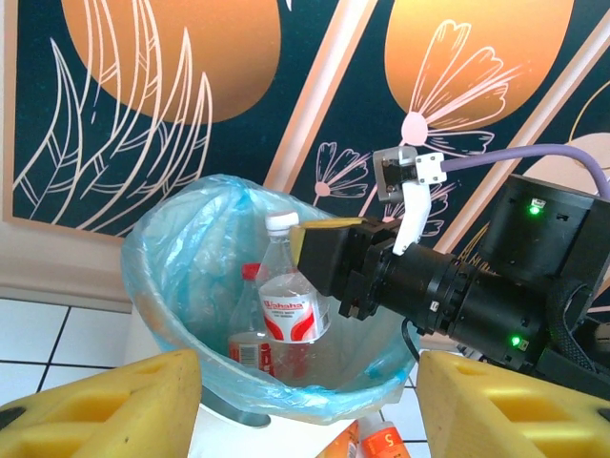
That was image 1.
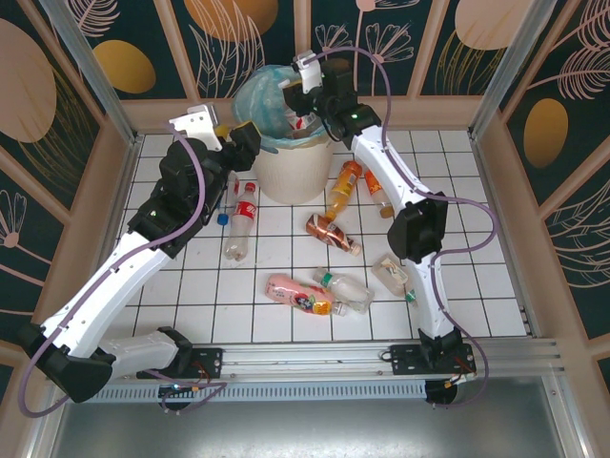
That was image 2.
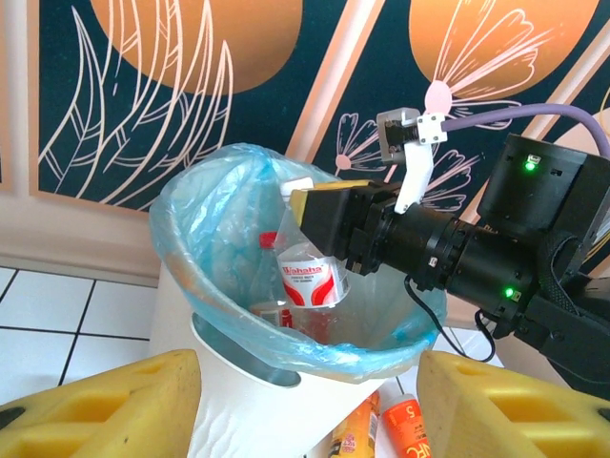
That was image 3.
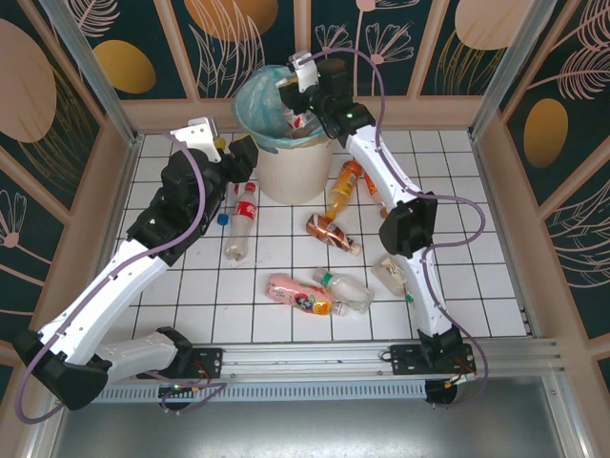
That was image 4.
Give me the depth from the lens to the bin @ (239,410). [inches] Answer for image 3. 11.6 inches
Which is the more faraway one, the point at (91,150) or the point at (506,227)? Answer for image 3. the point at (91,150)
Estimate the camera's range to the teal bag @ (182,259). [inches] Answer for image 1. 14.6 inches
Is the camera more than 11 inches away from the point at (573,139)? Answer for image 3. yes
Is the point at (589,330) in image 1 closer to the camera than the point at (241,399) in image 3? yes
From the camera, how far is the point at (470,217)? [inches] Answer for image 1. 26.6 inches
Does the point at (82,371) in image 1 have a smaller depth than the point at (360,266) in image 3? no
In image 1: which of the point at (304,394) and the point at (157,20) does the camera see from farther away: the point at (157,20)
